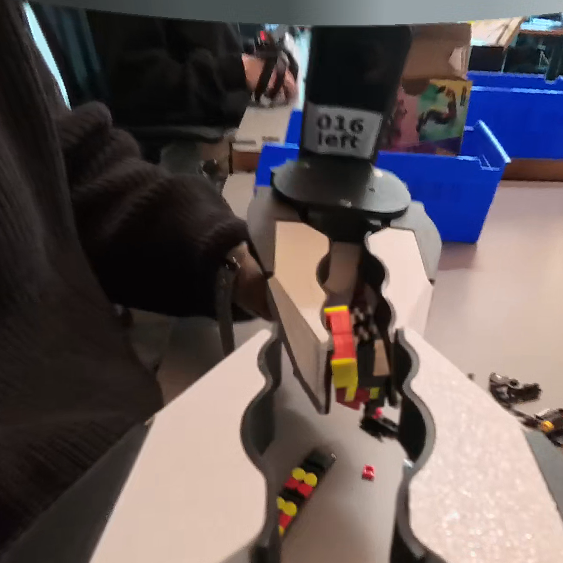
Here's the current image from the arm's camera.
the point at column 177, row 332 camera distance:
43.0 cm.
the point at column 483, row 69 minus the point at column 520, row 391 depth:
71.5 cm.
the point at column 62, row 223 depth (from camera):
33.7 cm.
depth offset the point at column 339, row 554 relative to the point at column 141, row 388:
-9.3 cm.
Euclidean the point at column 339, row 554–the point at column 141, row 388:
17.2 cm.
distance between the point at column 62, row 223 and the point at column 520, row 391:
34.2 cm.
